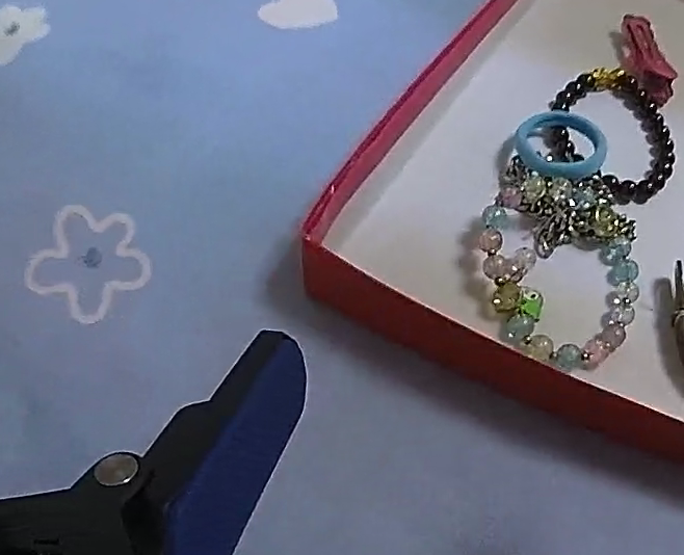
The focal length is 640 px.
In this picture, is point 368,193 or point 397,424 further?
point 368,193

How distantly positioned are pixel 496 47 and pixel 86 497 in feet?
0.837

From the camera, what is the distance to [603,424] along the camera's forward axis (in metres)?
0.168

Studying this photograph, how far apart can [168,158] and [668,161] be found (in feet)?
0.648

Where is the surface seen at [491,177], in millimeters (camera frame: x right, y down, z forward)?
(55, -37, 231)

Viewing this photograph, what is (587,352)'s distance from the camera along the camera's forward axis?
0.189m

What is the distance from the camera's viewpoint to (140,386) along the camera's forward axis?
183 mm

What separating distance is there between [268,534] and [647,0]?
32.2 centimetres

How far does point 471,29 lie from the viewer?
0.239 m

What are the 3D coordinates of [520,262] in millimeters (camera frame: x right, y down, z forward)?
(58, -5, 205)

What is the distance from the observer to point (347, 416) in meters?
0.181

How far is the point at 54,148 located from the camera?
0.229 metres

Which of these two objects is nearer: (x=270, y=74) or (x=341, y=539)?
(x=341, y=539)

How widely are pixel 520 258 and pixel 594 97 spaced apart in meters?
0.102

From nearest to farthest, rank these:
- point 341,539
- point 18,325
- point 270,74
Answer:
1. point 341,539
2. point 18,325
3. point 270,74

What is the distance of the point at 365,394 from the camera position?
0.184 meters

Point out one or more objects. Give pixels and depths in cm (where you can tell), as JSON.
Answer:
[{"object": "dark bead bracelet", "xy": [652, 126]}, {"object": "blue hair ring", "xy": [560, 144]}, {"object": "pastel glass-bead bracelet", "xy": [552, 283]}, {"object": "white floor", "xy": [446, 167], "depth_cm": 23.2}, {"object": "small red clip", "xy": [648, 56], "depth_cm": 25.9}]

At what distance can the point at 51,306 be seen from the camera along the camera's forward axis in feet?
0.635
